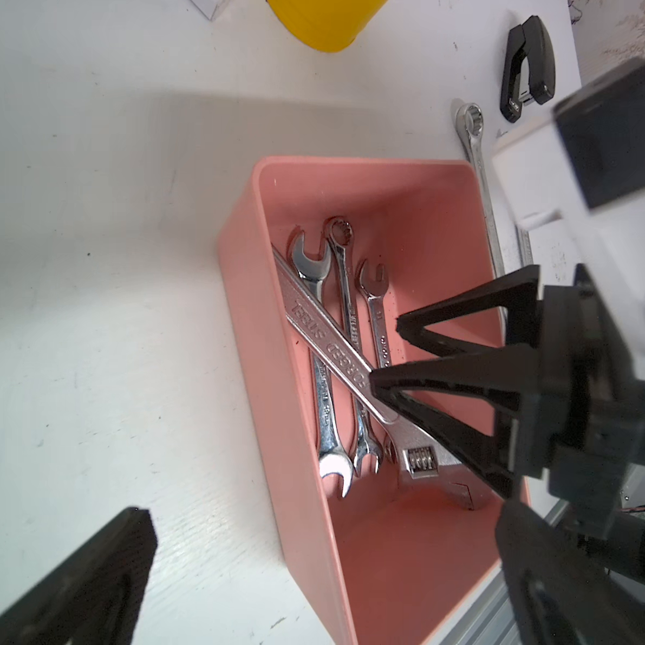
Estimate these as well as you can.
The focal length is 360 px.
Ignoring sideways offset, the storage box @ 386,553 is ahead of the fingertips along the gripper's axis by 85 mm.
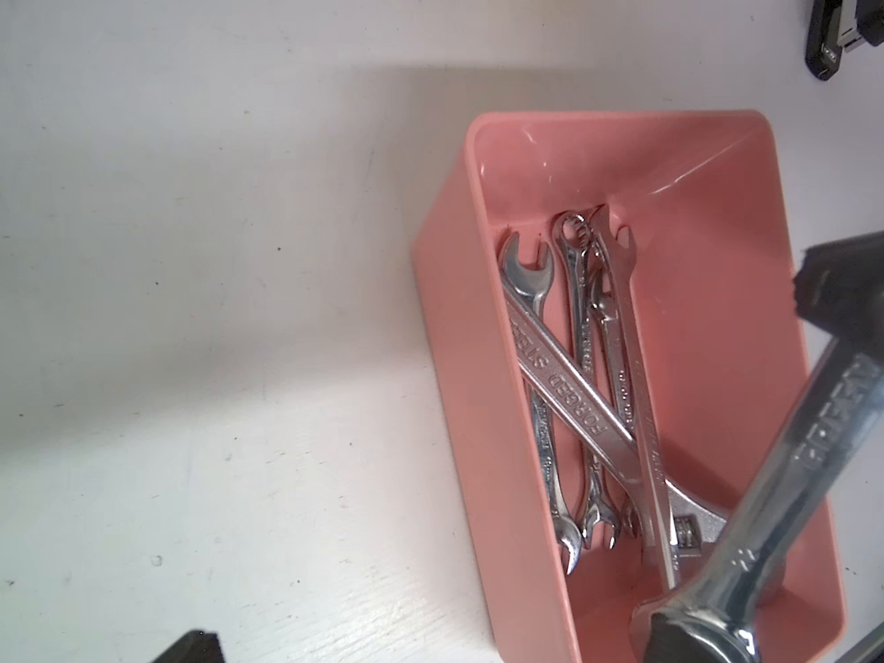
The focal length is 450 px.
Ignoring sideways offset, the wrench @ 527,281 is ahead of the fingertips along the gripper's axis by 179 mm.
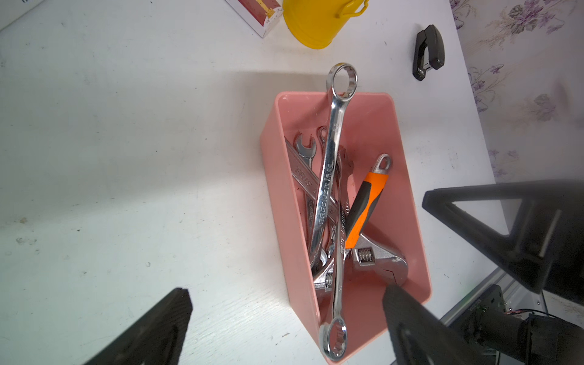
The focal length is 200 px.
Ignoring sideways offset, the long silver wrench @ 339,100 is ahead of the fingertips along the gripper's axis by 155 mm.
